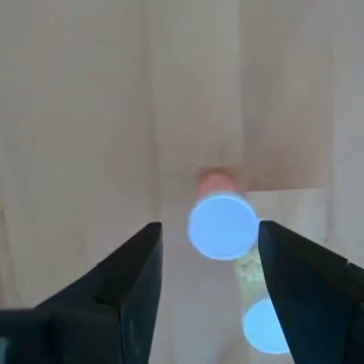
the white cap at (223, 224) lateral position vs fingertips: Right: 3 mm.
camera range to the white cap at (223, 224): 110 mm.
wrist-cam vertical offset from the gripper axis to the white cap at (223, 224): Up: 3 mm.
